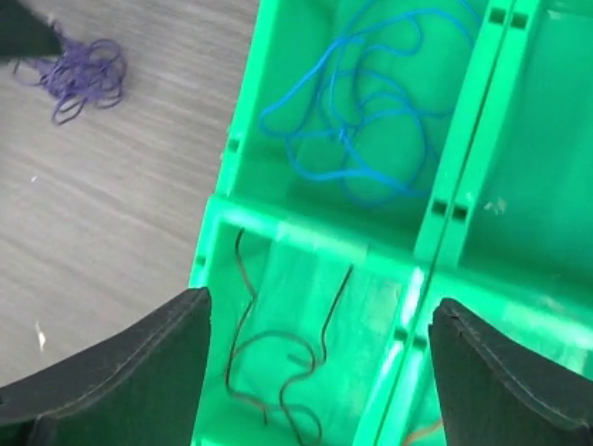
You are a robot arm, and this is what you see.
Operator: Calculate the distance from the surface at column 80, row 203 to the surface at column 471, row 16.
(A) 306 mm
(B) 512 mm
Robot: (A) 306 mm
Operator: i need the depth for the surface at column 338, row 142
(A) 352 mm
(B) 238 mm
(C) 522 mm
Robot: (A) 352 mm
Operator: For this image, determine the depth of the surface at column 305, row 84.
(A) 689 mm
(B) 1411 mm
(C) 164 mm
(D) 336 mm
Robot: (D) 336 mm
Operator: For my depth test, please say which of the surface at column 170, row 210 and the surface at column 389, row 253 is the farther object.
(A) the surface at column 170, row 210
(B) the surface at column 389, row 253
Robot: (A) the surface at column 170, row 210
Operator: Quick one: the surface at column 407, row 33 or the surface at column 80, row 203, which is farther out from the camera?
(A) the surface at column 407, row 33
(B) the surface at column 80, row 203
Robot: (B) the surface at column 80, row 203
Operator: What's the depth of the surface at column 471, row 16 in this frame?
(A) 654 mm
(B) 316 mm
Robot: (B) 316 mm
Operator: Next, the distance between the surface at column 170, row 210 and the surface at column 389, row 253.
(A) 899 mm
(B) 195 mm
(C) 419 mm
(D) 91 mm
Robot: (B) 195 mm
